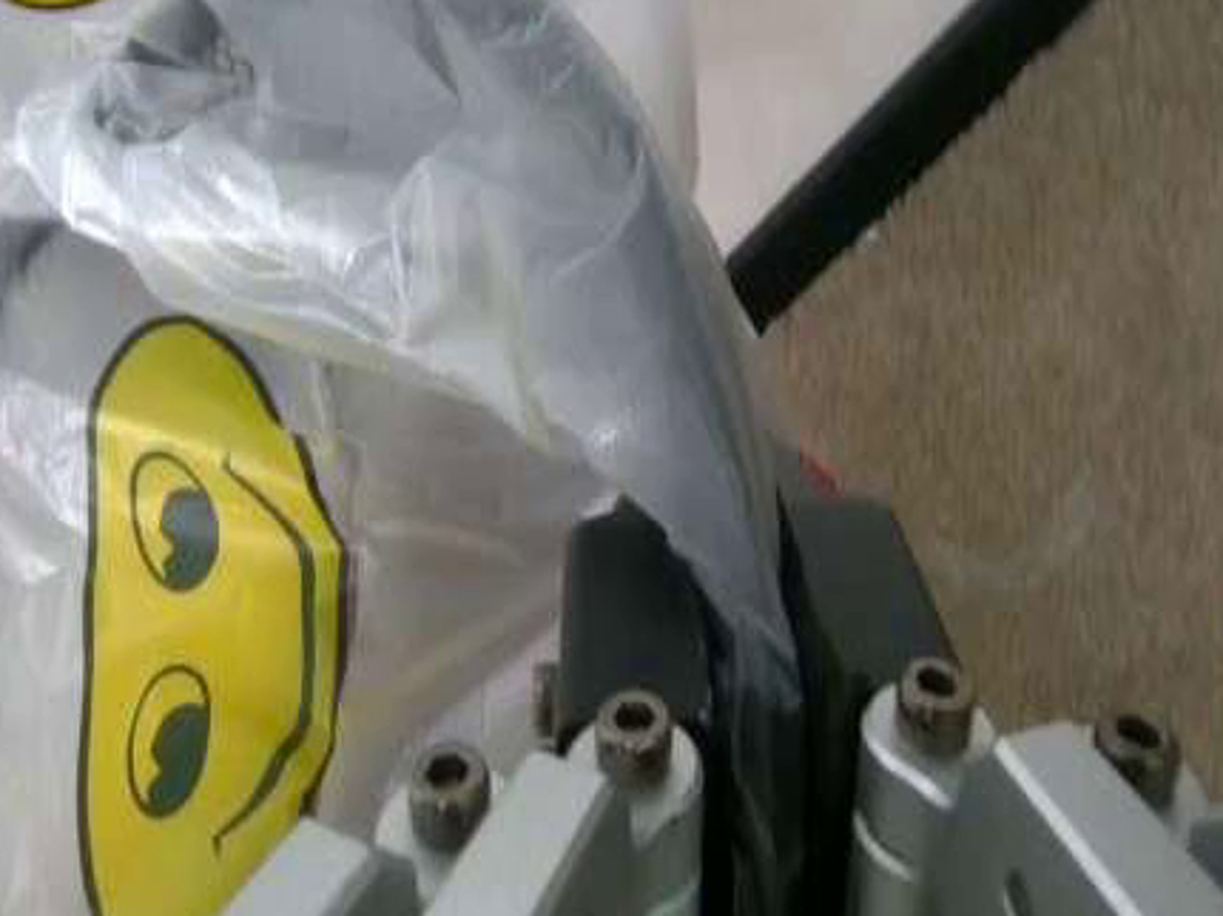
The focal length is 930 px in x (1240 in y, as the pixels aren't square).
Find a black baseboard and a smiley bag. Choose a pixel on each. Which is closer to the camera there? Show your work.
Black baseboard: pixel (979, 78), depth: about 47.5 cm
Smiley bag: pixel (337, 291), depth: about 13.5 cm
Comparison: 13.5 < 47.5
Answer: smiley bag
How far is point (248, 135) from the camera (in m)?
0.147
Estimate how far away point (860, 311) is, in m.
0.505
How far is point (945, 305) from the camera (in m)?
0.474
